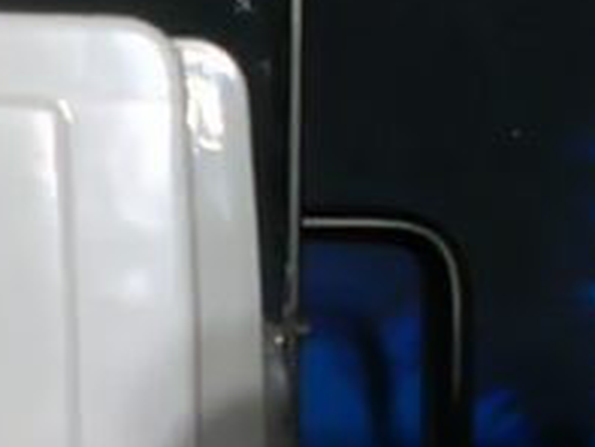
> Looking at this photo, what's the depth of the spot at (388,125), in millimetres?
371
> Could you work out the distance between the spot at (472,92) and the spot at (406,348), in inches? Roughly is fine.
3
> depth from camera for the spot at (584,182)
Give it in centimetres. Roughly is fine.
37
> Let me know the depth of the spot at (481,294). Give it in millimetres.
371
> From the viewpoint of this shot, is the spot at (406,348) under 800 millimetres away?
yes
